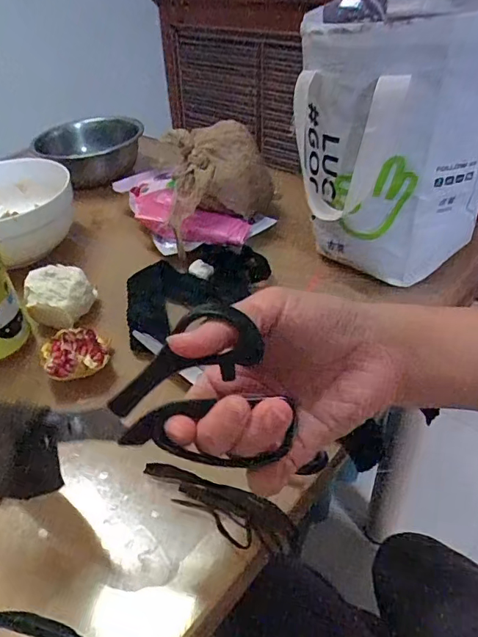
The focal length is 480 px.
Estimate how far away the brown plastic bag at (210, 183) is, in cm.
57.6
